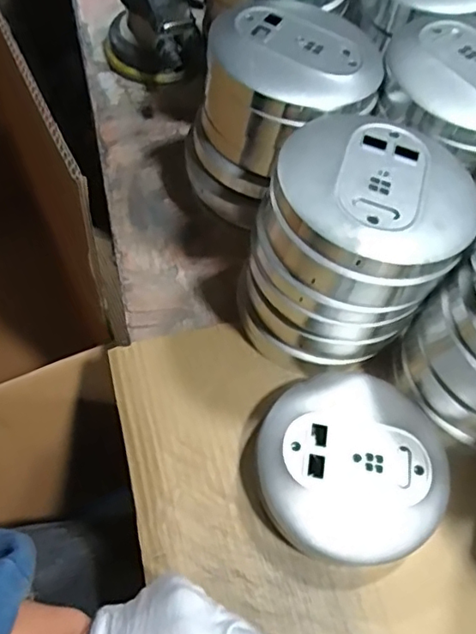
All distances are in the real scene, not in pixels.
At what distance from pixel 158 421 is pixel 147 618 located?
0.541 feet

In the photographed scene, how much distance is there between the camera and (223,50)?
1.353 feet

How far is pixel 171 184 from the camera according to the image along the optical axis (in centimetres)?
54.0

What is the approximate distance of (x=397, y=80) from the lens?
1.432 ft

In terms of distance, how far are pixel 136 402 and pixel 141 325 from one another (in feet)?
0.230

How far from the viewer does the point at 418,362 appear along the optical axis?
1.426ft

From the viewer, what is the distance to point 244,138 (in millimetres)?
454

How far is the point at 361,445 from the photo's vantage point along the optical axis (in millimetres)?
395

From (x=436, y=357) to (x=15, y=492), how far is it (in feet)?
1.413

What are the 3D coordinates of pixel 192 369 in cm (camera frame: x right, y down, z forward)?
(-3.8, 4.4, 45.5)

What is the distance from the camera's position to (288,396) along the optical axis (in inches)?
16.19

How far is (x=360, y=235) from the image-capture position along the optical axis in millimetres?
334

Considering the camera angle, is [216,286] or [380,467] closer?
[380,467]

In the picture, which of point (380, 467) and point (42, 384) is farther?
point (42, 384)

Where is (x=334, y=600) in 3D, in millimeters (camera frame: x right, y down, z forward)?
(67, 197, 378)

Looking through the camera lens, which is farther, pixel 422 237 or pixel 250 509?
pixel 250 509

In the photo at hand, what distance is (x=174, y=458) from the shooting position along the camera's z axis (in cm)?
41.4

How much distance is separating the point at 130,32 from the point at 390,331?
1.425 feet

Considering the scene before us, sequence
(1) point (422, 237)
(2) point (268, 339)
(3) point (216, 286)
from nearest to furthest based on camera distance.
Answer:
(1) point (422, 237), (2) point (268, 339), (3) point (216, 286)

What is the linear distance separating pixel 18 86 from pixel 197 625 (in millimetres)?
745

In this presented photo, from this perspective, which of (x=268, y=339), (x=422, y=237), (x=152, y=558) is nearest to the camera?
(x=422, y=237)

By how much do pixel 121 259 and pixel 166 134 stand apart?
159 mm

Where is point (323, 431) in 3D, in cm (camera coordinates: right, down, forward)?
(6.2, 8.3, 39.8)
